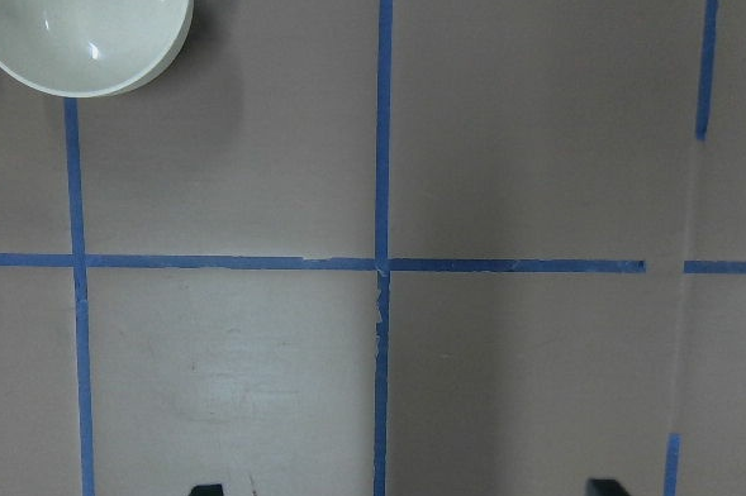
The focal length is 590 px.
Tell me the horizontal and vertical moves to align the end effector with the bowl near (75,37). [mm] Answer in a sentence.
The planar move that aligns the end effector with the bowl is 225 mm left and 209 mm up.
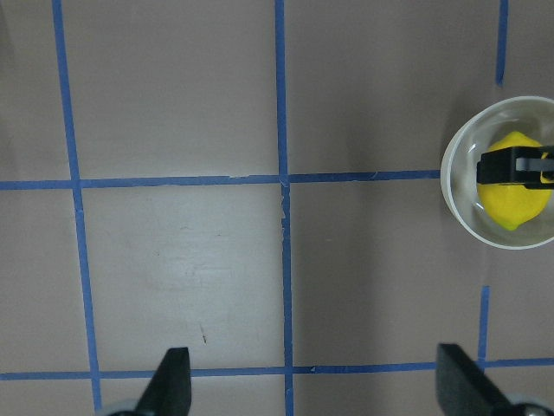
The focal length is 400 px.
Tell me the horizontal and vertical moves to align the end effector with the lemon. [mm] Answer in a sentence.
The planar move that aligns the end effector with the lemon is 222 mm right and 35 mm up.
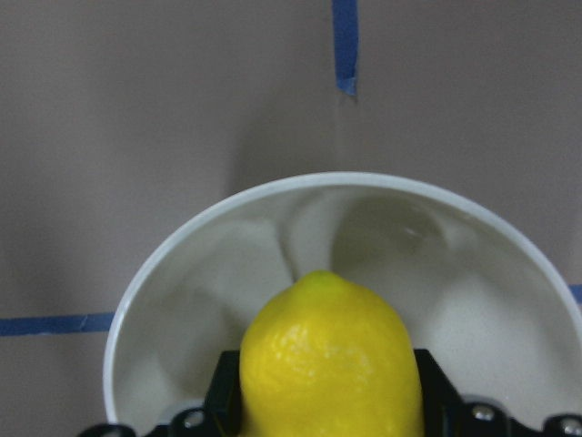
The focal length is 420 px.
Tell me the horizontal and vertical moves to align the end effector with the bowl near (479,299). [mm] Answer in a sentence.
The planar move that aligns the end effector with the bowl is 68 mm right and 21 mm up.
